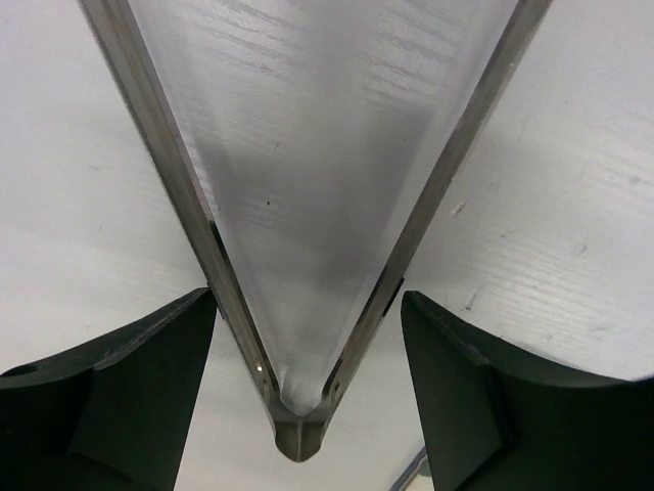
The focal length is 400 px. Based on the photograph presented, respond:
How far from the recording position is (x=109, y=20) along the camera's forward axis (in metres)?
0.117

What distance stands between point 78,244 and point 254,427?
11.8 cm

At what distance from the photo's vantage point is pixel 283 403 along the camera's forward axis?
0.625 ft

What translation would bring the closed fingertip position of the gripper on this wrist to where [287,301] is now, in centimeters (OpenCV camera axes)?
(-0.9, 0.3, 1.3)

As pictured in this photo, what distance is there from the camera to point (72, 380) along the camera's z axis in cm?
6.8

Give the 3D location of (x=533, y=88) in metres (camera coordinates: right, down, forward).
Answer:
(0.065, -0.051, 0.123)

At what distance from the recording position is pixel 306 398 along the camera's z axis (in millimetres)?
189

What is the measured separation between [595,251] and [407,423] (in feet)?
0.375

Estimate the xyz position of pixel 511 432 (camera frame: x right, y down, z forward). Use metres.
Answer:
(0.031, 0.029, 0.064)

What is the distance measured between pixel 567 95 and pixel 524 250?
0.179 ft

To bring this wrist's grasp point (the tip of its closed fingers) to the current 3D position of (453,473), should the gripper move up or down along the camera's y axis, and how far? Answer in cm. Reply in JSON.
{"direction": "down", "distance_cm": 3.5}

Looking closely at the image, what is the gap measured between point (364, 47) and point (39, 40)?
0.323 feet

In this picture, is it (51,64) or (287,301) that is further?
(287,301)

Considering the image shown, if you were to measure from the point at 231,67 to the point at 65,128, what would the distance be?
0.199 ft

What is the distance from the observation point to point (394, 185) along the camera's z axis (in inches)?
5.46

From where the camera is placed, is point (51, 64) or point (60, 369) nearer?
point (60, 369)

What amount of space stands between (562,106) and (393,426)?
155mm

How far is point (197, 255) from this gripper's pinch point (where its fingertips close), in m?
0.046

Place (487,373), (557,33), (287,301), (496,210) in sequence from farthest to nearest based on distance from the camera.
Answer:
(287,301), (496,210), (557,33), (487,373)

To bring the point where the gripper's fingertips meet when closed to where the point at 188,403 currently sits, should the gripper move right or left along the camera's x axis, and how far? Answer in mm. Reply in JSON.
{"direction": "left", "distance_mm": 37}

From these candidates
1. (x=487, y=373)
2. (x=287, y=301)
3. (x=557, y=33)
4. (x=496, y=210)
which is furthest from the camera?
(x=287, y=301)

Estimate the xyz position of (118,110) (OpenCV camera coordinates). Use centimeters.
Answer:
(-6.7, -4.6, 12.9)

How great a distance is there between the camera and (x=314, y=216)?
14.5cm

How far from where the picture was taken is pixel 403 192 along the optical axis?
14.0 centimetres

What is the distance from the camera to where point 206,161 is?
0.447ft

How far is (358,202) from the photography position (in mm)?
142
